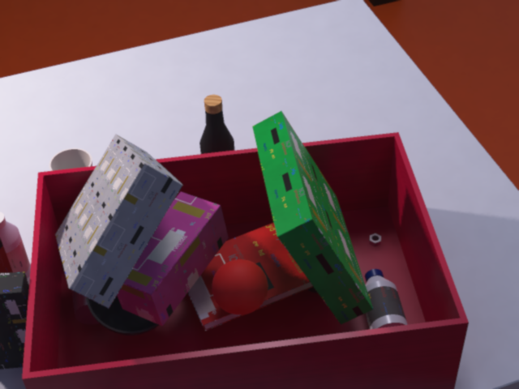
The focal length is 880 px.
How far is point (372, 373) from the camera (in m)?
1.248
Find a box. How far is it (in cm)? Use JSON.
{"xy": [310, 219], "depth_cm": 116.7}
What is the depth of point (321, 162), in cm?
148.8
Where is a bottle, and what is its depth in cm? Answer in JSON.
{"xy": [383, 301], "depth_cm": 135.9}
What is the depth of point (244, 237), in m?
1.470
